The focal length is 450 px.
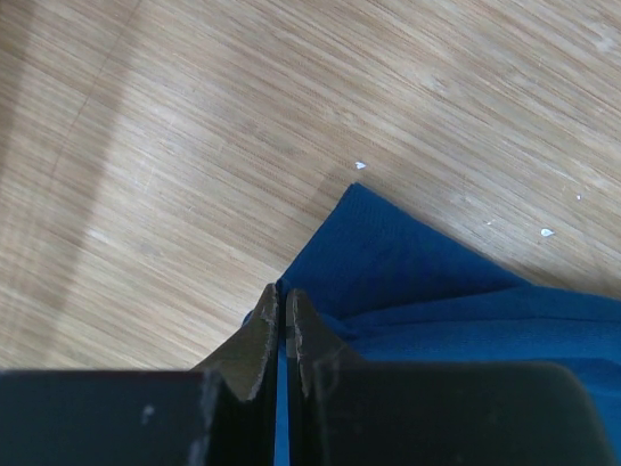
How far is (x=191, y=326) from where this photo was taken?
20.4 cm

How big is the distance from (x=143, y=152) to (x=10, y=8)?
2.84 inches

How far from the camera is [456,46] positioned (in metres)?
0.169

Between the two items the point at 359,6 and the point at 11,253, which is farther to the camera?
the point at 11,253

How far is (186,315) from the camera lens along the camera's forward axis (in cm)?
20.3

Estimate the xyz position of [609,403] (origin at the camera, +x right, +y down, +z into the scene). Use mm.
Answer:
(137, 78, 205)

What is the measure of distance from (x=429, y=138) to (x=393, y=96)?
0.022 metres

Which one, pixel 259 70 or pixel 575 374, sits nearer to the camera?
pixel 259 70

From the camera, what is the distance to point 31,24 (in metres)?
0.171

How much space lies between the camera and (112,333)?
8.15 inches

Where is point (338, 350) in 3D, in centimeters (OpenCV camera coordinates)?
(0.6, 2.5, 9.3)

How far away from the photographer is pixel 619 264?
189 mm

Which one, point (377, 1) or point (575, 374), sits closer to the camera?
point (377, 1)

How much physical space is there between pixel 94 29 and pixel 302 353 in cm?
15.5

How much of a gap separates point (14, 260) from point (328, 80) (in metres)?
0.161

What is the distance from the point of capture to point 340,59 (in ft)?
0.562

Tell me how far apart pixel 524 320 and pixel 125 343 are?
17.8 centimetres

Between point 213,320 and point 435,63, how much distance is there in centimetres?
14.2

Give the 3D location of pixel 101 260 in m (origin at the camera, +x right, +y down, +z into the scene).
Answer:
(-0.094, 0.012, 0.197)

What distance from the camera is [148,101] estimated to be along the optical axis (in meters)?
0.178

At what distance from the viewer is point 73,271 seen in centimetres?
19.9
